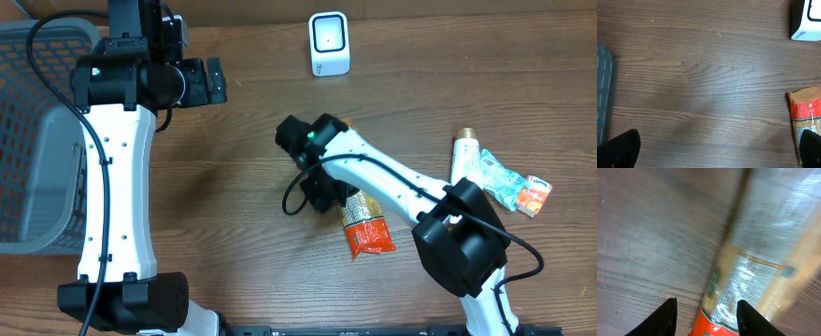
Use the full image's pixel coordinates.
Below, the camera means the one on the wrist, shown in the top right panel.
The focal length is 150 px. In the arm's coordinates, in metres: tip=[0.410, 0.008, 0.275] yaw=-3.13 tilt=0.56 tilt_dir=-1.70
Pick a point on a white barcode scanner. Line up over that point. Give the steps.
White barcode scanner: at (814, 18)
Where the gripper would land: (707, 109)
Error right in the picture ≈ 0.241 m
Error up in the picture ≈ 0.213 m
Picture right, in the arm's axes = (cos(yaw), sin(yaw)) = (cos(-3.13), sin(-3.13)) = (-1.000, -0.012)
Picture up, in the arm's axes = (-sin(yaw), cos(yaw)) = (0.012, -1.000)
Move = error right × picture right + error up × picture up = 0.241 × (-1.000, -0.012) + 0.213 × (0.012, -1.000) = (-0.238, -0.216) m
Target = tip + move = (0.410, 0.008) + (-0.238, -0.216) = (0.172, -0.208) m
Distance to move = √((-0.238)² + (-0.216)²) = 0.321 m
Lined up before the move (within 0.02 m)? 0.321 ≥ 0.02, so no
